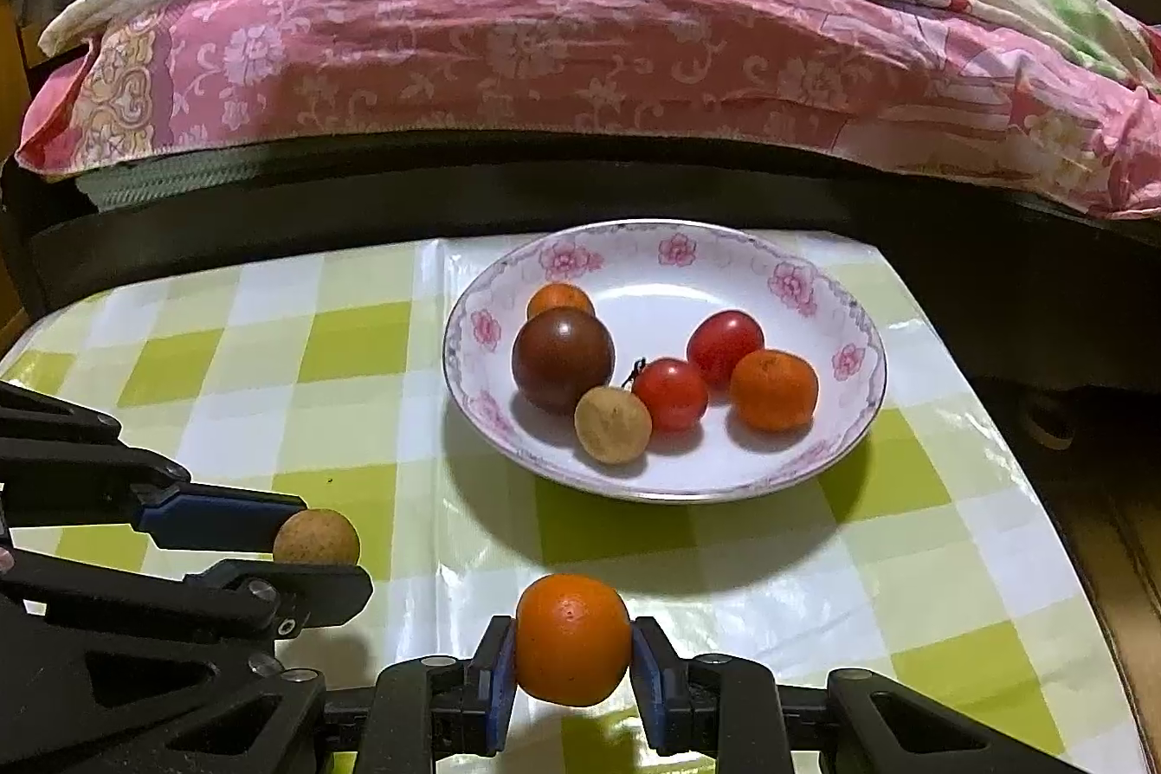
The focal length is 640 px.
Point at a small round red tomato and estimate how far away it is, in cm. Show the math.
Location: (673, 392)
Edges: (654, 361), (691, 428)
Span in the image = √((691 − 654)² + (428 − 361)²) = 77 px
Actual span ≈ 2.9 cm
Distance from the camera = focal length × actual span ÷ span in the image = 640 × 2.9 ÷ 77 = 24.1 cm
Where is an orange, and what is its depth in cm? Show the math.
Location: (572, 622)
Edges: (573, 575), (573, 706)
Span in the image = 706 − 575 = 131 px
Actual span ≈ 2.9 cm
Distance from the camera = focal length × actual span ÷ span in the image = 640 × 2.9 ÷ 131 = 14.2 cm
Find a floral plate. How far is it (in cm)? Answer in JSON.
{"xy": [654, 279], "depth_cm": 31.6}
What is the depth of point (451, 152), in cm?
33.2
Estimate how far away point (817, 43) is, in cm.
28.6
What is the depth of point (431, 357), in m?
0.30
